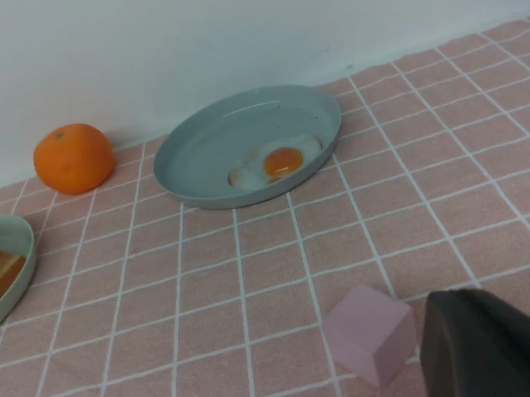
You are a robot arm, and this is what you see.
Q1. Looking at the pale pink block seen at column 369, row 334, how wide is it? Roughly is fine. Reply in plain English.
A1. About 2 inches across.

